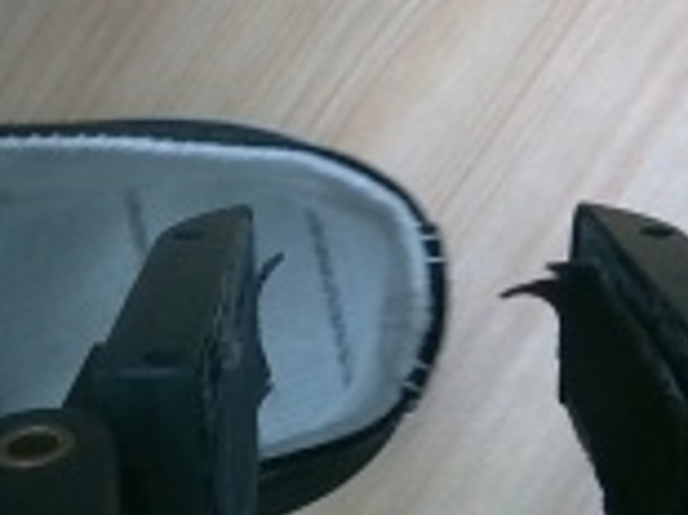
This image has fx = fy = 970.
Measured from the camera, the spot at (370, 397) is 18 cm away.
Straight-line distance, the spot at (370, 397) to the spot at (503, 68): 7 cm.
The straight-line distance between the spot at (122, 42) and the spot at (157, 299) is 10 cm.
